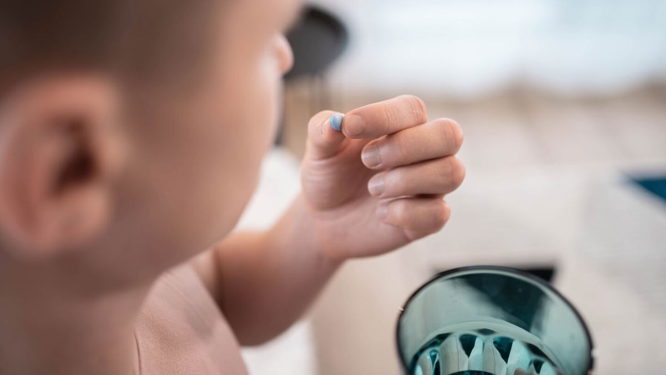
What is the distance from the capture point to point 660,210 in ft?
4.05

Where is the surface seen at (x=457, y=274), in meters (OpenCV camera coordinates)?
(0.07, 0.05, 0.31)

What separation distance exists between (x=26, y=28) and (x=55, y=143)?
1.8 inches

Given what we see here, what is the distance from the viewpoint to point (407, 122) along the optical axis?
416 millimetres

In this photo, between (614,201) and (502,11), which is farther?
(502,11)

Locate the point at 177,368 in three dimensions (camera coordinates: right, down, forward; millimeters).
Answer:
(-112, 131, 410)

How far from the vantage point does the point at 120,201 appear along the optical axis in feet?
0.83

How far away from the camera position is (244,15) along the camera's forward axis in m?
0.25

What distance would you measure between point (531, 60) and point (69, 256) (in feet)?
7.29

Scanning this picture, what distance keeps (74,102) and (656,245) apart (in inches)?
46.7

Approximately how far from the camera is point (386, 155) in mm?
425

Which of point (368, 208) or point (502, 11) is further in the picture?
point (502, 11)

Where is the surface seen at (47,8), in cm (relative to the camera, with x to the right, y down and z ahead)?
(-10, -7, 21)

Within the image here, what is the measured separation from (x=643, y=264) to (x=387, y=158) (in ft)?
2.82

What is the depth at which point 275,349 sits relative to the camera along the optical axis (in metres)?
0.73

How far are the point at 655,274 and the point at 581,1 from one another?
4.55ft

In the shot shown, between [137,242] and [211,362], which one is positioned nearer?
[137,242]

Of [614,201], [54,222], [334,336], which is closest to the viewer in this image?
[54,222]

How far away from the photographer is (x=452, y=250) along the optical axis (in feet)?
4.20

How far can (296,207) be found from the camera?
577 millimetres

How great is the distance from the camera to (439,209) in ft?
1.48

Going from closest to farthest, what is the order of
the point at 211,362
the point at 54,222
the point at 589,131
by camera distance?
the point at 54,222 < the point at 211,362 < the point at 589,131

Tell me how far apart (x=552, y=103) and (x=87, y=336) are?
2175 mm
